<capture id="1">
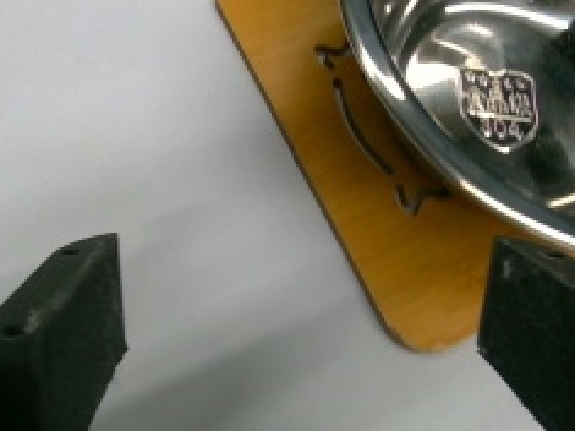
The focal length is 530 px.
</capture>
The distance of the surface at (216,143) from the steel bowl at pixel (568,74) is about 119 millimetres.
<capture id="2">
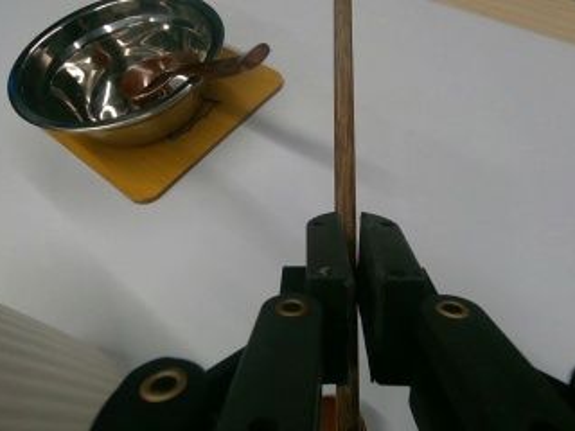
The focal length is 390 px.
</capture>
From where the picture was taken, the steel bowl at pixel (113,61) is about 299 millimetres away.
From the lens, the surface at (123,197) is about 257 millimetres away.
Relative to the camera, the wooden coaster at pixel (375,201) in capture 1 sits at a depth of 161 millimetres.
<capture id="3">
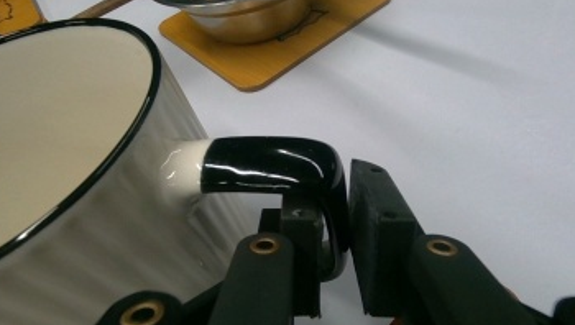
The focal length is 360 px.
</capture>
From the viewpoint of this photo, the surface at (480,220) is 144 millimetres away.
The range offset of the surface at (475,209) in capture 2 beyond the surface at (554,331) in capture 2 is 40 millimetres.
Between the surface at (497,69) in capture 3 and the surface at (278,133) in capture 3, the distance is 127 millimetres.
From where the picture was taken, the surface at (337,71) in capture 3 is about 221 millimetres away.
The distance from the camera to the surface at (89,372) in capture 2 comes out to 164 millimetres.
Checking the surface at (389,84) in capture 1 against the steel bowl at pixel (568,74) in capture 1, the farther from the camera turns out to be the steel bowl at pixel (568,74) in capture 1.
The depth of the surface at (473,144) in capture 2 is 240 millimetres.
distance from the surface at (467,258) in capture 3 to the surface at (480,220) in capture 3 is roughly 92 millimetres
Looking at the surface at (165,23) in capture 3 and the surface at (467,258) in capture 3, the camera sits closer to the surface at (467,258) in capture 3.
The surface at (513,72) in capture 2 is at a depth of 268 millimetres.
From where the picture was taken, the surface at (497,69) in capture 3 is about 195 millimetres away.
